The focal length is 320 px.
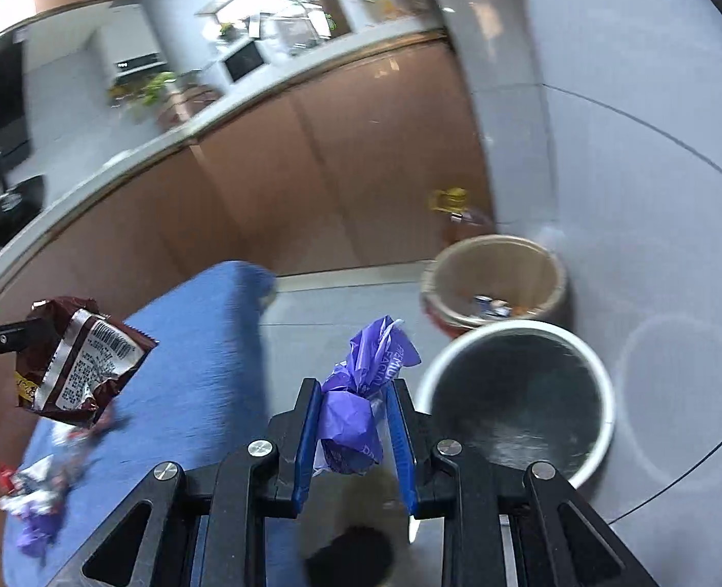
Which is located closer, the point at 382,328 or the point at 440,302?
the point at 382,328

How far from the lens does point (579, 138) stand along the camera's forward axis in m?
0.327

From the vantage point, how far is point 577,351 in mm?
328

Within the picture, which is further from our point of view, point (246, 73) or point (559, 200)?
point (246, 73)

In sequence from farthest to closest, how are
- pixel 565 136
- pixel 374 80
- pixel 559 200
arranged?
pixel 374 80, pixel 559 200, pixel 565 136

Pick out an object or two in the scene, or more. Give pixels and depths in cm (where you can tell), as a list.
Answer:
- crumpled dark-red foil wrapper (82, 362)
- white-rimmed bin (610, 413): 25.3 cm
- scrunched purple wrapper (358, 403): 10.5 cm
- tan bin (553, 270): 53.0 cm
- blue cloth (194, 362): 32.6 cm

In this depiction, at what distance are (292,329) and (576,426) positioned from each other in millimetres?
948

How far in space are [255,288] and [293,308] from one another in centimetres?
71.2

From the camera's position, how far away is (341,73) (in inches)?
26.41

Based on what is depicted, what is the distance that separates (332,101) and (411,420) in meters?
0.853

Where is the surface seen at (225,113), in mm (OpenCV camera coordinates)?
(-420, -575, 812)

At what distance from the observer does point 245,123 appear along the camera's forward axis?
831mm

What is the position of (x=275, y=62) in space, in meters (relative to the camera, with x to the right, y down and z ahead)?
(-0.367, -1.035, 1.090)

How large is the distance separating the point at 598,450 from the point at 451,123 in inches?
29.37

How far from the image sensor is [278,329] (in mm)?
1136

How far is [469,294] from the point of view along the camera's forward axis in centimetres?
70.7

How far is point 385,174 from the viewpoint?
0.841 m

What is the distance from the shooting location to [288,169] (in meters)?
0.912
